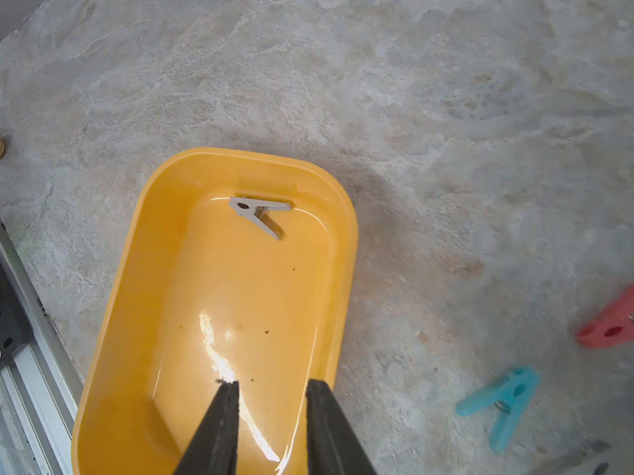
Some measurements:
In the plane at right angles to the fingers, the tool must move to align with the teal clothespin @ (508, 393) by 15.6 centimetres to the right and 9.9 centimetres down.
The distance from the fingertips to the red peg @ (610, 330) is 24.4 centimetres.
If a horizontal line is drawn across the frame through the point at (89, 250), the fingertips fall below it.
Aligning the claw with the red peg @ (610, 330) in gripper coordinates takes 22.0 centimetres to the right and 6.0 centimetres down.
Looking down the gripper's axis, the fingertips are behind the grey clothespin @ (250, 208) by 18.0 centimetres.
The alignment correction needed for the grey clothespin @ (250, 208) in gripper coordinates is 2.2 centimetres to the left and 2.3 centimetres down.
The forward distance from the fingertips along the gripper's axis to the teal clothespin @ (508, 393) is 7.1 centimetres.
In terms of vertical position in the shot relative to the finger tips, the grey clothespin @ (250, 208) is further up.
